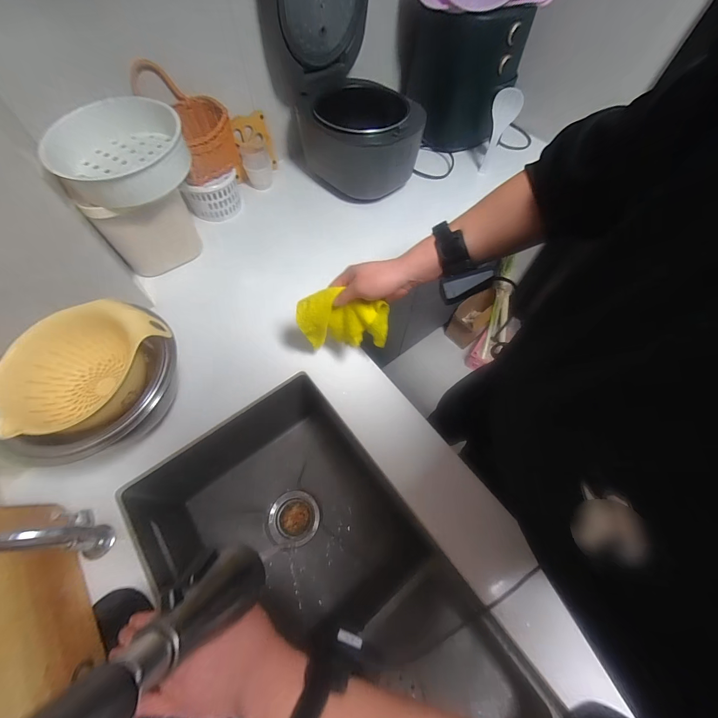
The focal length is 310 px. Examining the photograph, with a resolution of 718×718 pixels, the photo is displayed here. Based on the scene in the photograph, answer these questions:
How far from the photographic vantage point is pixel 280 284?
0.824m

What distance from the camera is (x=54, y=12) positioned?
622mm

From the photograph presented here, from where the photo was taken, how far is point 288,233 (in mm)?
819

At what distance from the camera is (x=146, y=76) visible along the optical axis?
0.643 metres

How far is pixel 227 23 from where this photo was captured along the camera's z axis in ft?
2.261

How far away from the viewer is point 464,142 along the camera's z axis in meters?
0.998

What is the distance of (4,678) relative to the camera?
1.012ft

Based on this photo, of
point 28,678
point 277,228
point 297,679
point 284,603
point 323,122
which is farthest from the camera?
point 277,228

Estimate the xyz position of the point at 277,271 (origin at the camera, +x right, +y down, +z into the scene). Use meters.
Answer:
(-0.213, -0.229, 0.818)

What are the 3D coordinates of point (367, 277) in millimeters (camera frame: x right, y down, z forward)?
(12, -114, 434)

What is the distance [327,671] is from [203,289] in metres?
0.723

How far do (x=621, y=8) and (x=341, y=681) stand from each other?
1.490m

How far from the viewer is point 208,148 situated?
65.8 cm

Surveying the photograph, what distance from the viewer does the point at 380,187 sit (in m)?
0.815

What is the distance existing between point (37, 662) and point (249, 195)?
0.889m

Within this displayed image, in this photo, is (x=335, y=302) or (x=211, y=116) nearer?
(x=335, y=302)

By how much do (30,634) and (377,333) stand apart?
55.9cm

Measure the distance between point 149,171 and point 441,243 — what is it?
501mm

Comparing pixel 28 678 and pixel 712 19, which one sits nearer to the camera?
pixel 28 678

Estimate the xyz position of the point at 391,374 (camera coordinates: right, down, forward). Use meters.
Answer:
(0.169, 0.081, 1.642)

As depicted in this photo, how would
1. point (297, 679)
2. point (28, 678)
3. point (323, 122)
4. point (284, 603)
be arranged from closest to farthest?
point (297, 679) < point (28, 678) < point (284, 603) < point (323, 122)

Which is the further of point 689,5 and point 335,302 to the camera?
point 689,5

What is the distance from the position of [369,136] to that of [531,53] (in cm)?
56.6
